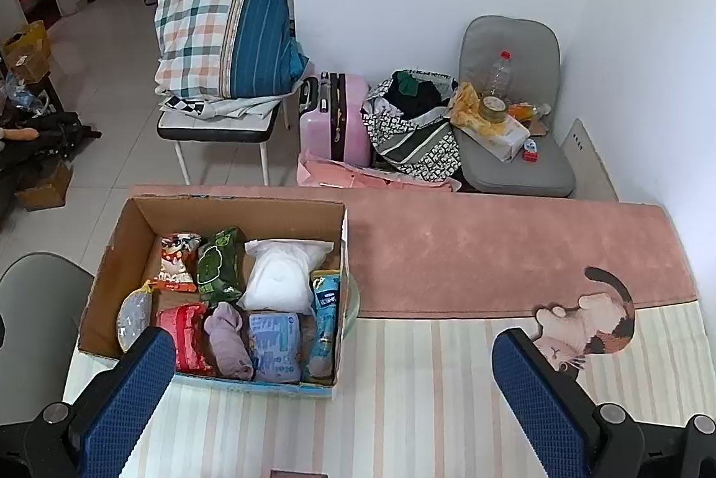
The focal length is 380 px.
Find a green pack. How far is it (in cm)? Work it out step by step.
Location: (219, 264)
Opposite edges: (194, 265), (242, 267)
Apparent span = √((242 − 194)² + (267 − 265)²) = 48 px
Actual span ≈ 7.5 cm
Depth = focal length × actual span / apparent span = 380 × 7.5 / 48 = 59.4 cm
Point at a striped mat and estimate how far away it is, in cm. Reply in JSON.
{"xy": [428, 420], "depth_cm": 46.5}
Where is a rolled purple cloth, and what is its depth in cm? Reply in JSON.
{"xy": [230, 342], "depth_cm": 48.8}
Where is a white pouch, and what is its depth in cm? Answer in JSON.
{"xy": [279, 274], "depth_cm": 52.7}
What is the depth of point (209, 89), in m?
1.22
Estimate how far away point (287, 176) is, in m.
1.67
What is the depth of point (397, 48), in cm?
125.8
